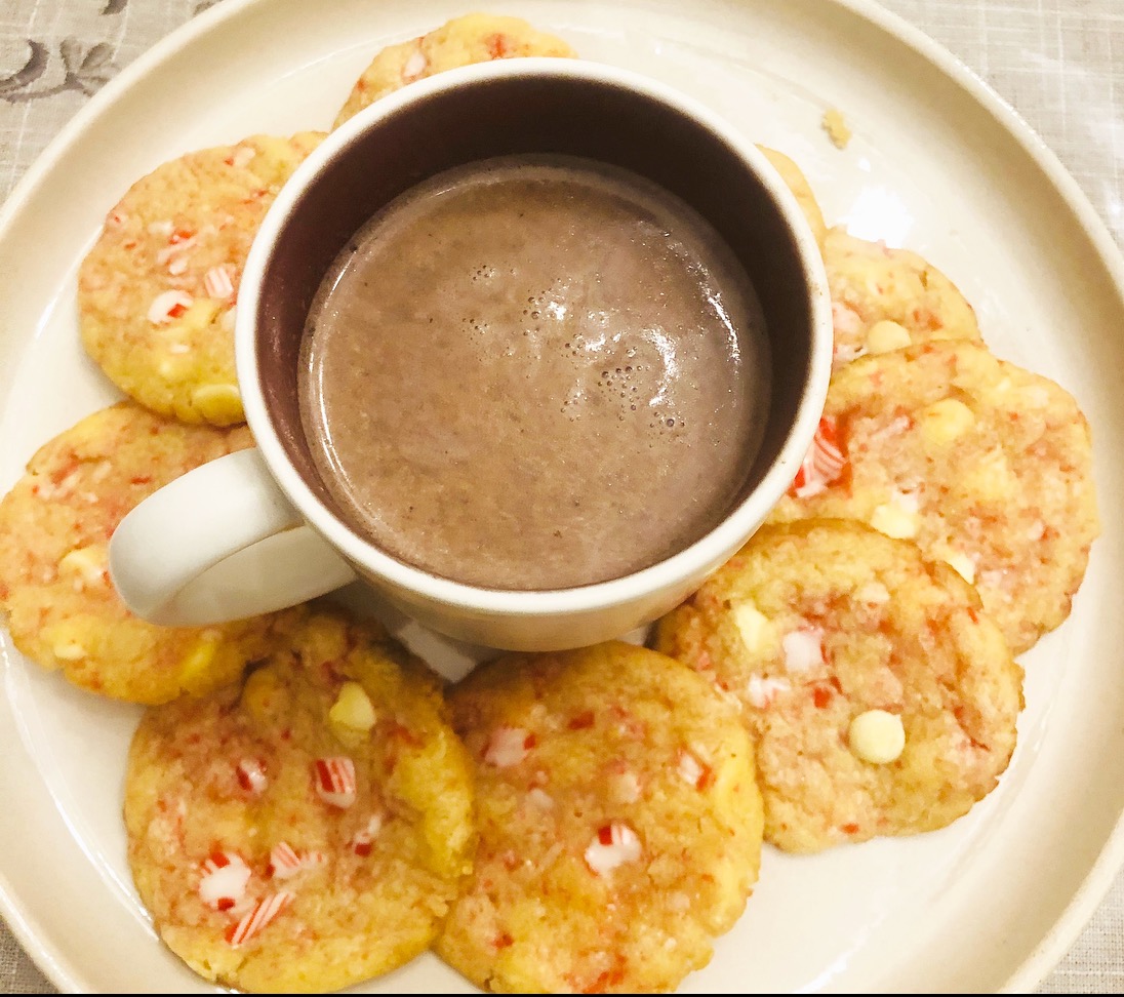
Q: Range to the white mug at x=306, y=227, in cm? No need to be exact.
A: 24cm
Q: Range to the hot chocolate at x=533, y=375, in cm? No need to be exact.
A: 25cm
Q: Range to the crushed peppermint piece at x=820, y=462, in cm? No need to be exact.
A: 28cm
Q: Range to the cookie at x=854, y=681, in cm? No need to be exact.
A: 27cm
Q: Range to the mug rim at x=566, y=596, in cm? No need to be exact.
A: 21cm
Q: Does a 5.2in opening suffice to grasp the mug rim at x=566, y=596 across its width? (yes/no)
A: Yes
